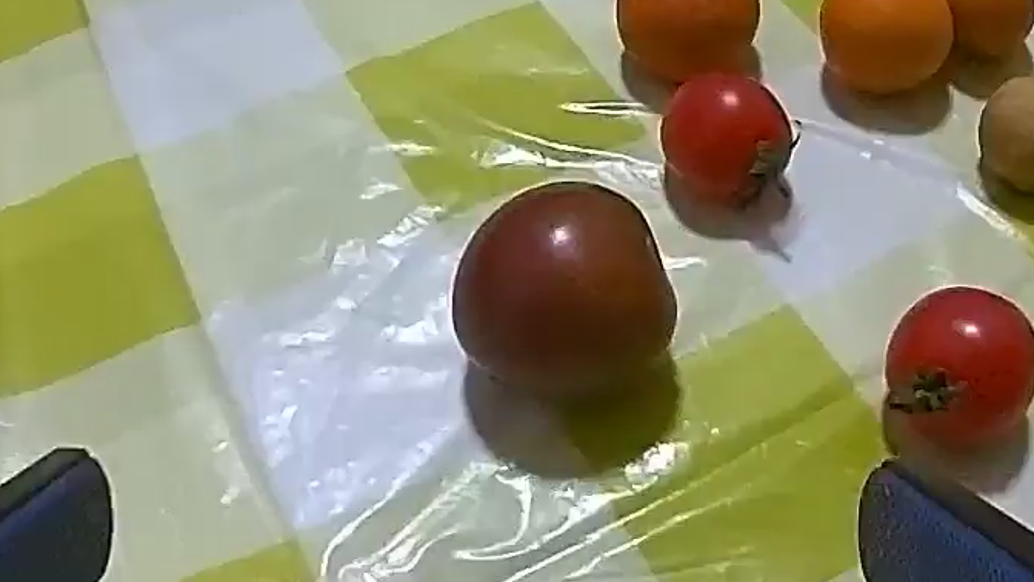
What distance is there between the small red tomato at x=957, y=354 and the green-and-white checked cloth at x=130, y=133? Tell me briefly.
Just about 0.199 m.
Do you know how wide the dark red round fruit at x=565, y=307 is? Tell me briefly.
Roughly 0.040 m.
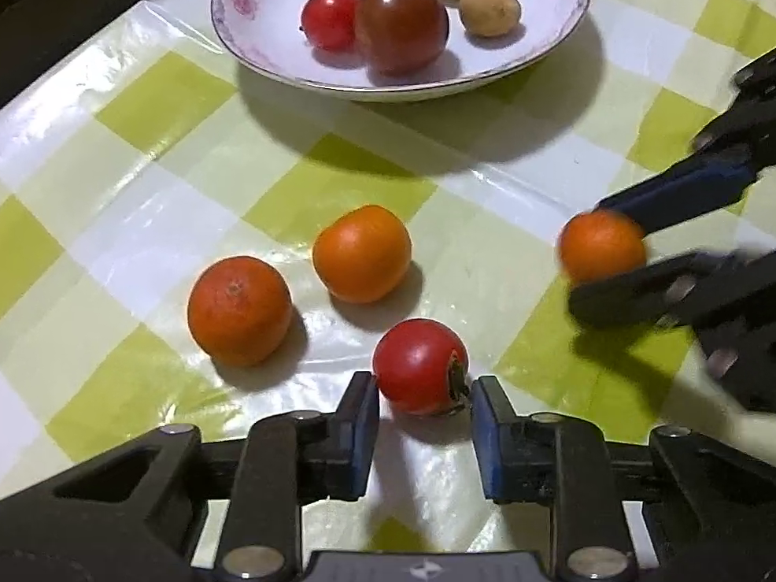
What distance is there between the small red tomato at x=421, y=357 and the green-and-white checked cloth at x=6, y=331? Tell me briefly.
Just about 0.170 m.
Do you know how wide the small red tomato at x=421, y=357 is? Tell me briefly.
Roughly 0.025 m.
